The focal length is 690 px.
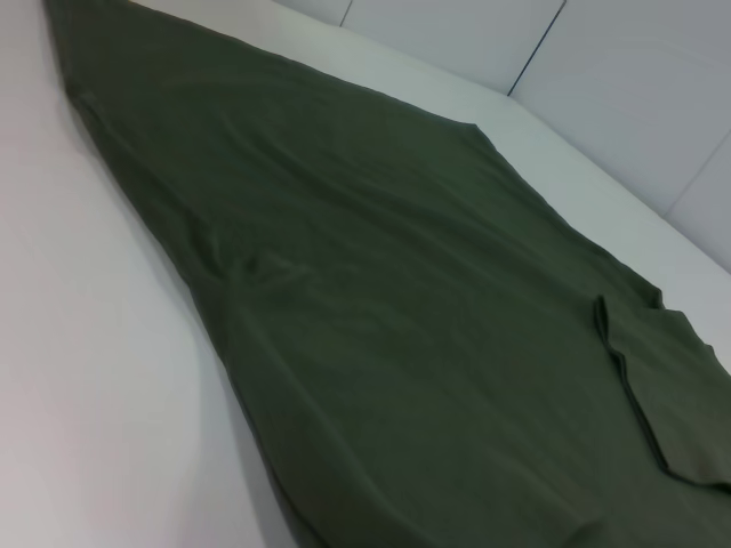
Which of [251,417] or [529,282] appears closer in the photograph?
[251,417]

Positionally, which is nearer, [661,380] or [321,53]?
[661,380]

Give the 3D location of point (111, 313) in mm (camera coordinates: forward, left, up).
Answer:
(285, 100, -14)

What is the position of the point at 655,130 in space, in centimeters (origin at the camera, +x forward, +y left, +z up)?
(104.4, -44.2, 22.0)

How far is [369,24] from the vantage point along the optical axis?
1030mm

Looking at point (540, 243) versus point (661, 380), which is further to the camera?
point (540, 243)

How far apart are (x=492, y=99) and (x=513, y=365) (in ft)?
2.696

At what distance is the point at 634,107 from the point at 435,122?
424 millimetres

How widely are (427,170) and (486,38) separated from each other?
0.591m

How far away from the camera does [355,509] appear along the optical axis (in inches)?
10.05

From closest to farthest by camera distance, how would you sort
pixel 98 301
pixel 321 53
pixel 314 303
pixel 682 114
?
1. pixel 98 301
2. pixel 314 303
3. pixel 321 53
4. pixel 682 114

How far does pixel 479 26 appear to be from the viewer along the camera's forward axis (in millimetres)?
1123

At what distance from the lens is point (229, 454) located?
254 millimetres

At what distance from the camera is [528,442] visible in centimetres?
35.3

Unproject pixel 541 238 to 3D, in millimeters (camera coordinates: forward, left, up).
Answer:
(647, -171, 38)

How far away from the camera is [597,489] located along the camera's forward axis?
0.351 meters

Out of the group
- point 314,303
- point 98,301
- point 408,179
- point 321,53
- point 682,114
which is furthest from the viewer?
point 682,114

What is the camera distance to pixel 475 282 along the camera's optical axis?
1.598 ft

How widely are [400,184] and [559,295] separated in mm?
157

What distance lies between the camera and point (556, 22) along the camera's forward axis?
1.190 m

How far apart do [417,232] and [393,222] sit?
20 millimetres

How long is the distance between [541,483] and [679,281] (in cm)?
51.3

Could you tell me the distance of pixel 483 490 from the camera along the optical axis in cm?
30.6
